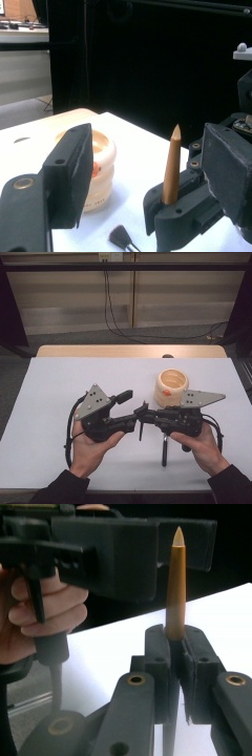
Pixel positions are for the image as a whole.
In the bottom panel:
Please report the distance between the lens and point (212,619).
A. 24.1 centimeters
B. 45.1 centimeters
B. 45.1 centimeters

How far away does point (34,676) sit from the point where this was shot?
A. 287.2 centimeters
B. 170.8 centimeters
B. 170.8 centimeters

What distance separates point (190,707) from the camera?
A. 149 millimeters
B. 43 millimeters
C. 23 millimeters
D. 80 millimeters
D. 80 millimeters

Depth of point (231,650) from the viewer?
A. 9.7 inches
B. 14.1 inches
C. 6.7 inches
B. 14.1 inches

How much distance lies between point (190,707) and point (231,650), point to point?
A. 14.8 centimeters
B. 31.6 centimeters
B. 31.6 centimeters

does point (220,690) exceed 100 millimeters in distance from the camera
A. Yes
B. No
B. No

